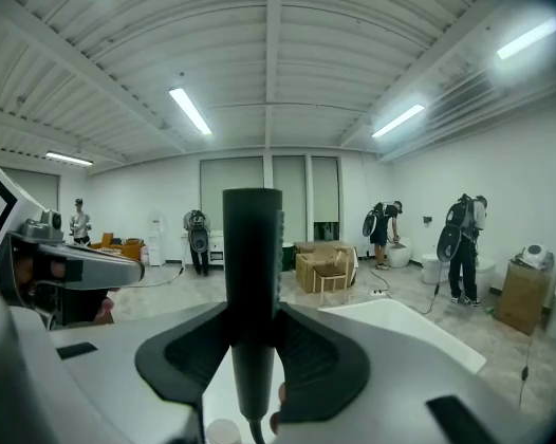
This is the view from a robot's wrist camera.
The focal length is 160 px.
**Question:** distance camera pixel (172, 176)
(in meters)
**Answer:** 3.43 m

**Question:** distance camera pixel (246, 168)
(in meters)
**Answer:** 3.70 m

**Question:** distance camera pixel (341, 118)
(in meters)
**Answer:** 2.69 m

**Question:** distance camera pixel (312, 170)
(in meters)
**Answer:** 3.84 m

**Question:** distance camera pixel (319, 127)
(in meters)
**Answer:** 3.04 m

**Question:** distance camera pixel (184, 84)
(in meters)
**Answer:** 1.50 m

